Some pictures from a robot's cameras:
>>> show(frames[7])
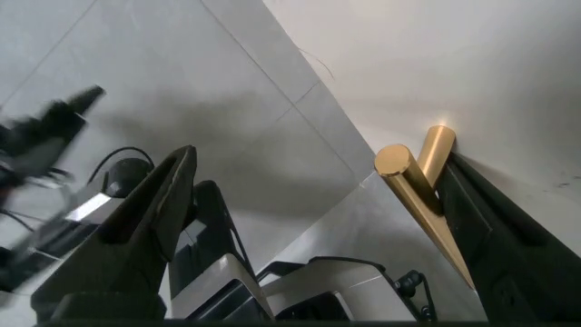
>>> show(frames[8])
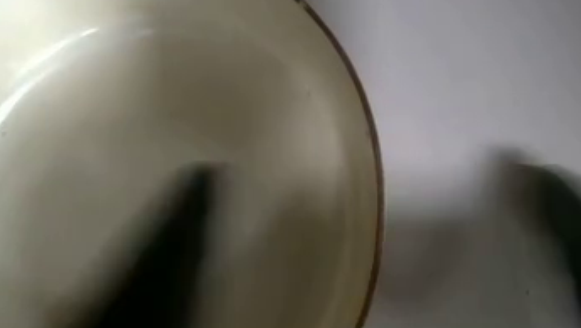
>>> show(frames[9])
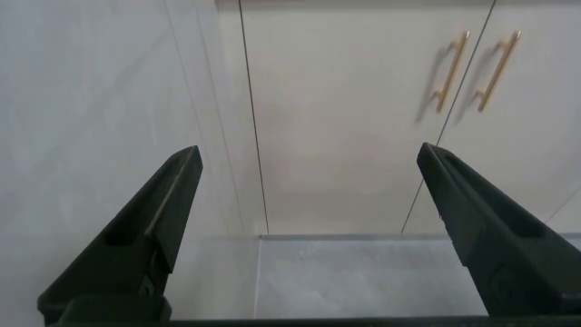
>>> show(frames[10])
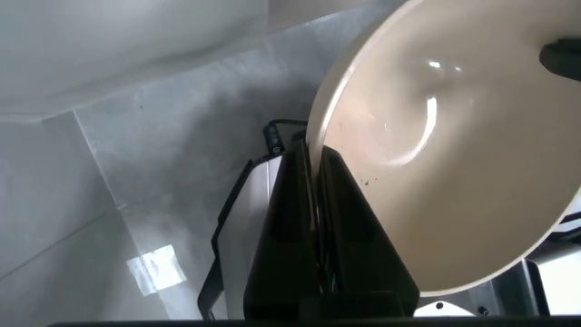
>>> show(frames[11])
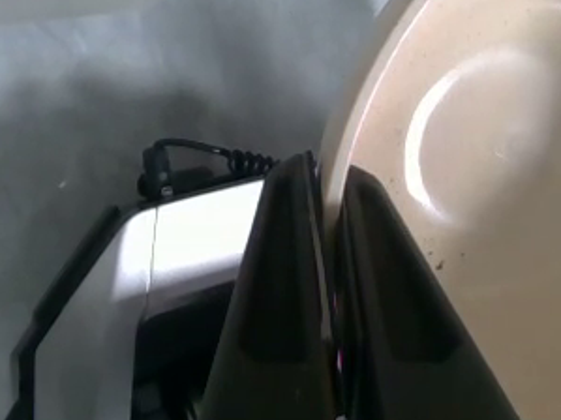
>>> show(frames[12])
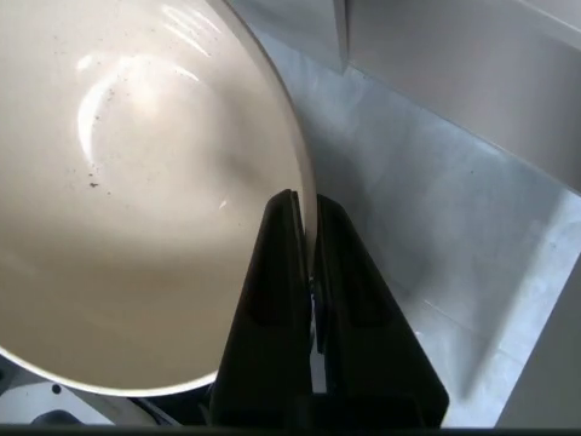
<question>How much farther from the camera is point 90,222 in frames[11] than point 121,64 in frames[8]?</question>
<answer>58.1 cm</answer>
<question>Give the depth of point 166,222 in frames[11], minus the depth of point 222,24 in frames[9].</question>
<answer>8.2 cm</answer>
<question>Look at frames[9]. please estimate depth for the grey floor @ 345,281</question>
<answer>89.5 cm</answer>
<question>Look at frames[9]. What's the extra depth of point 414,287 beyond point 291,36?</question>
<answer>41.0 cm</answer>
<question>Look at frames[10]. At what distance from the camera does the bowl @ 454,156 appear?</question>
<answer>17.6 cm</answer>
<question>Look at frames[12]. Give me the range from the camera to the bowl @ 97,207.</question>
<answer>17.7 cm</answer>
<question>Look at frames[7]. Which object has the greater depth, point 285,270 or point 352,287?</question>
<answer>point 285,270</answer>
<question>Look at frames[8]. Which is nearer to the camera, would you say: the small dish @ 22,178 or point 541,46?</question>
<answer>point 541,46</answer>
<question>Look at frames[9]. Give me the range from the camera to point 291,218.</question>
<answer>83.2 cm</answer>
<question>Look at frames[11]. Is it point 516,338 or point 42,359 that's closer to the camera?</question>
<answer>point 516,338</answer>
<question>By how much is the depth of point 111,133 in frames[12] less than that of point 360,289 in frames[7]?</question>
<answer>54.7 cm</answer>
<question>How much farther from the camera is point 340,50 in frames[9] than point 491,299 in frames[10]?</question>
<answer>17.0 cm</answer>
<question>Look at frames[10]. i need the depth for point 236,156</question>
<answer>69.5 cm</answer>
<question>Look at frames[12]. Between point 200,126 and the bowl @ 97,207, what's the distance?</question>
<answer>6.4 cm</answer>
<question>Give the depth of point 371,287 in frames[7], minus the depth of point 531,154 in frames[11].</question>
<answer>54.2 cm</answer>
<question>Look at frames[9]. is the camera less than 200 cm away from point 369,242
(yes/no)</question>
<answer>yes</answer>
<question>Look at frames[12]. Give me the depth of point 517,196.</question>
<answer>60.1 cm</answer>
